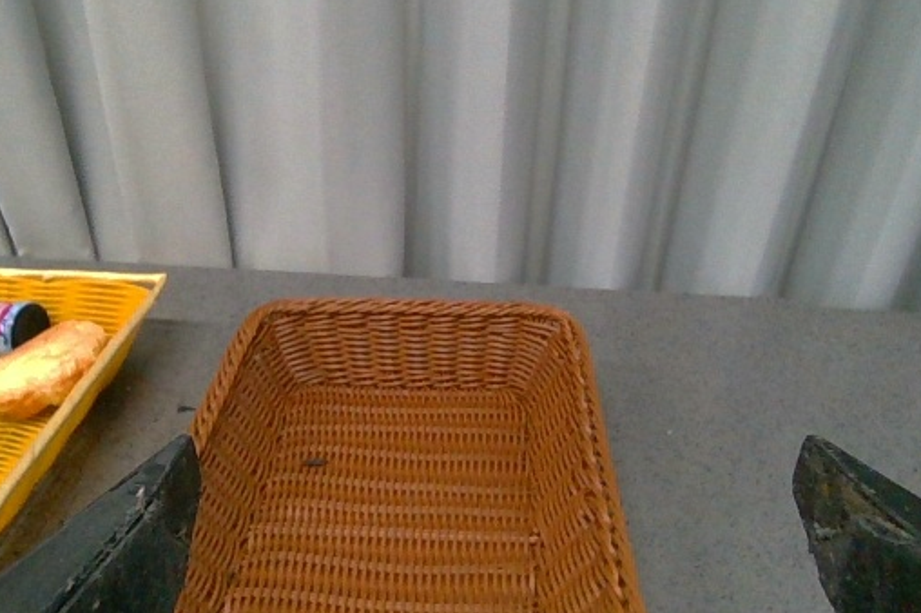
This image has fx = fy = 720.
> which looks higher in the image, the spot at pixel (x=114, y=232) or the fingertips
The spot at pixel (x=114, y=232) is higher in the image.
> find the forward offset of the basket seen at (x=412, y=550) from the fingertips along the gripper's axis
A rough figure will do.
0.20 metres in the pointing direction.
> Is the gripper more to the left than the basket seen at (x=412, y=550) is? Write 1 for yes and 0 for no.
0
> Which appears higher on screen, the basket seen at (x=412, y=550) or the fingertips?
The fingertips are higher in the picture.
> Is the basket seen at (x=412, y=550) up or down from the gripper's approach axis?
It's down.
